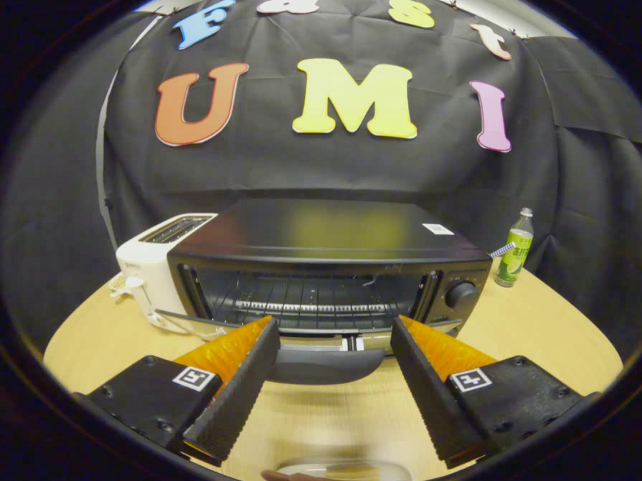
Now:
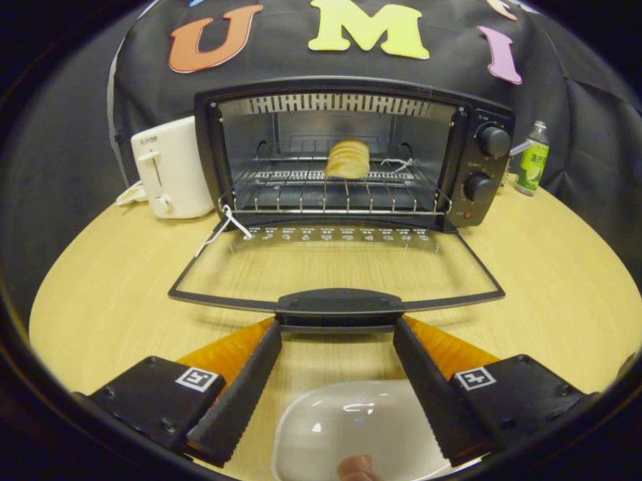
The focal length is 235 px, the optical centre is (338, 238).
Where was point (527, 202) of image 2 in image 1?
[508, 294]
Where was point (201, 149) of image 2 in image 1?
[182, 298]
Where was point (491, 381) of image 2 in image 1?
on the gripper
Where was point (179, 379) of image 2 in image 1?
on the gripper
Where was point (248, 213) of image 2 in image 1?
hidden
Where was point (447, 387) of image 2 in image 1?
on the gripper
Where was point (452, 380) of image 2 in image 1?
on the gripper
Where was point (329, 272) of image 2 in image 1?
[304, 405]
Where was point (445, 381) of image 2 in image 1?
on the gripper
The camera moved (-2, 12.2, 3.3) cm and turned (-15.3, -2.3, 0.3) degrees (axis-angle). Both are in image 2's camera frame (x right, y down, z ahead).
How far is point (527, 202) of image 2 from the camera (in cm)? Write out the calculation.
Match in image 1: (508, 294)
Lens distortion: too large to triangulate
Depth ~ 37.0 cm
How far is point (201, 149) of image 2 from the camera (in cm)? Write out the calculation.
Match in image 1: (182, 298)
Lens distortion: too large to triangulate
Depth ~ 19.5 cm
